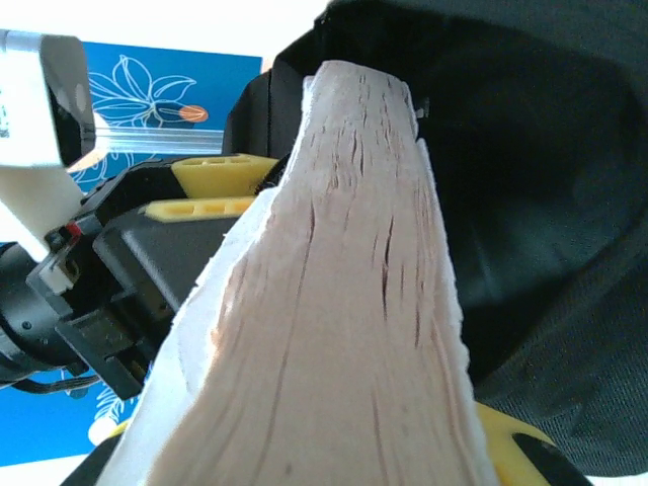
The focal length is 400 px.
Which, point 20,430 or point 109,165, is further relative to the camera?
point 109,165

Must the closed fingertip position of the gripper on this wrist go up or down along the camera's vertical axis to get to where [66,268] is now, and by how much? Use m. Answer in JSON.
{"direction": "up", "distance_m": 0.025}

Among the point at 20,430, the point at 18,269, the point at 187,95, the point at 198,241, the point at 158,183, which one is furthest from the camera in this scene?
the point at 187,95

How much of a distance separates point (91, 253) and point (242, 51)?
0.66 meters

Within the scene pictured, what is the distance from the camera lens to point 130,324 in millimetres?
144

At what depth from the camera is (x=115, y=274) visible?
0.14 meters

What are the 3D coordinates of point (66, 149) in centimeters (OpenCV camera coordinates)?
(-9.2, -3.3, 14.2)

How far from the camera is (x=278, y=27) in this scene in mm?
664

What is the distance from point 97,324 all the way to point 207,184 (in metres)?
0.08

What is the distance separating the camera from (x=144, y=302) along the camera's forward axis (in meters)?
0.14

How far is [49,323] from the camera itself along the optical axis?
0.515 feet

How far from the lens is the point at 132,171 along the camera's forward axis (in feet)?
0.61

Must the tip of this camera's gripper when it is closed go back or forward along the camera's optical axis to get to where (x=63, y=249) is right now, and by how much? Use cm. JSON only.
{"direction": "forward", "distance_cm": 5.3}

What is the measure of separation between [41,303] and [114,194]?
0.168 ft

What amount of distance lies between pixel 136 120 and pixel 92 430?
2.053 feet

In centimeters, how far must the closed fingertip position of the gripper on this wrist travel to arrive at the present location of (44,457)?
80.6

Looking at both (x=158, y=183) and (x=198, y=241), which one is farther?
(x=158, y=183)

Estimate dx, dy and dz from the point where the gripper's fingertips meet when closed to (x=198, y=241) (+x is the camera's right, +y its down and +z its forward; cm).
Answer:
(-4.1, -3.4, 3.5)

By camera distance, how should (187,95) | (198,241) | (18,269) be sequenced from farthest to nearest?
(187,95)
(18,269)
(198,241)

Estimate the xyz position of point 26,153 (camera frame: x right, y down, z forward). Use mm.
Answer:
(-101, -30, 135)

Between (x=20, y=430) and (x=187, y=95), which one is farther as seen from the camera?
(x=187, y=95)

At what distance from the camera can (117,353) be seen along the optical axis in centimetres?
14.7

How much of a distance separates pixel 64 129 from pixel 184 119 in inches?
31.72

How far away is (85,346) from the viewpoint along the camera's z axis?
0.470ft

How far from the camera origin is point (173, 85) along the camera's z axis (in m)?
0.77

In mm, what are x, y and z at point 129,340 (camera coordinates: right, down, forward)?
(-70, 36, 144)

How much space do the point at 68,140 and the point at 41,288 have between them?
54 millimetres
